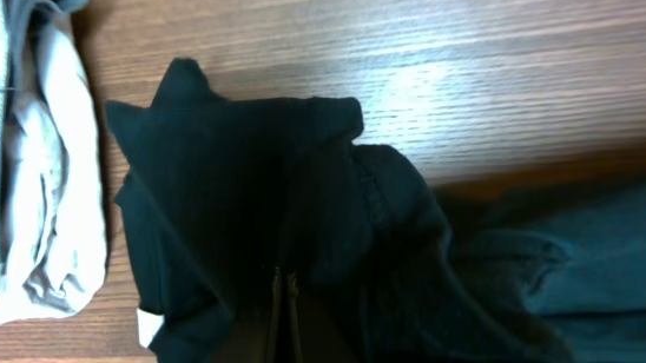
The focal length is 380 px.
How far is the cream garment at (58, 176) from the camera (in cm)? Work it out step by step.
True span: about 18.5 cm
Edge pixels: (36, 317), (78, 55)
Span in pixels = sqrt((78 - 36)^2 + (317 - 55)^2) = 265 px
Depth = focal length * true span / span in pixels = 380 * 18.5 / 265 = 26.5 cm
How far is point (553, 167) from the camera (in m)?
0.257
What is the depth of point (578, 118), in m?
0.253
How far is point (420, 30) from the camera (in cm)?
25.9
